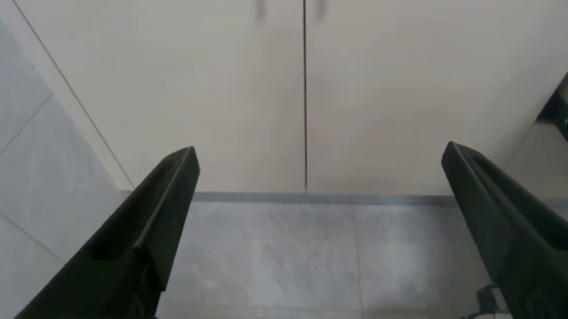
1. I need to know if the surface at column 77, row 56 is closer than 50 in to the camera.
Yes
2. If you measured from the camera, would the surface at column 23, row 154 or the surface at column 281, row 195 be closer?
The surface at column 23, row 154 is nearer.
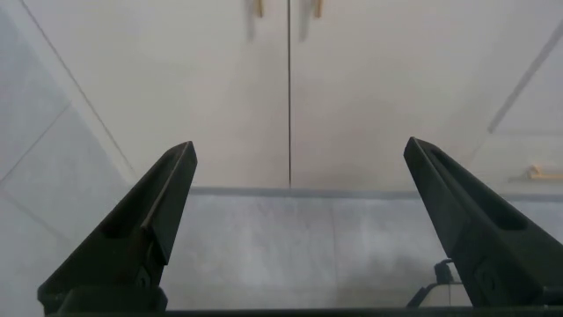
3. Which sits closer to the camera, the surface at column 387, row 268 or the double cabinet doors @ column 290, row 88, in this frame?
The double cabinet doors @ column 290, row 88 is closest.
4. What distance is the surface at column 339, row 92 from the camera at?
Approximately 21.3 in.
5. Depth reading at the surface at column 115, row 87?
21.5 in.
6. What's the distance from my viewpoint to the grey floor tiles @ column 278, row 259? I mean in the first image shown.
About 32.6 in.
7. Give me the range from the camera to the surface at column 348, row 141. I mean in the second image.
Looks like 25.2 in.
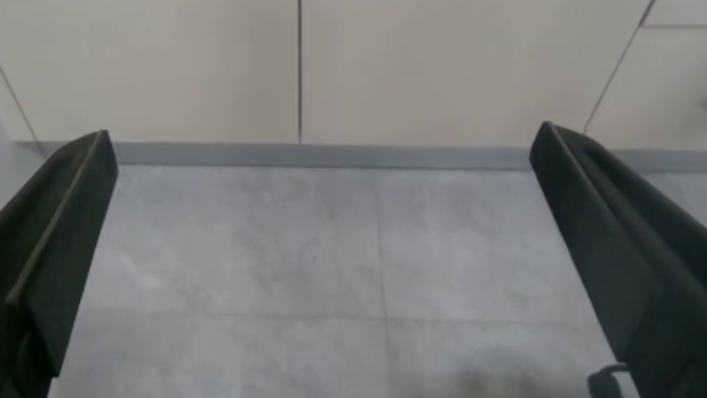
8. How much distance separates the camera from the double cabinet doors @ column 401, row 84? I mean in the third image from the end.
Somewhere near 21.9 in.
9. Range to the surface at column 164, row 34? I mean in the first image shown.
The depth is 20.3 in.
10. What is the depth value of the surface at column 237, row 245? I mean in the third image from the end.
That's 33.8 in.
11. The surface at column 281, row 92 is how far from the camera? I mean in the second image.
21.4 in or so.
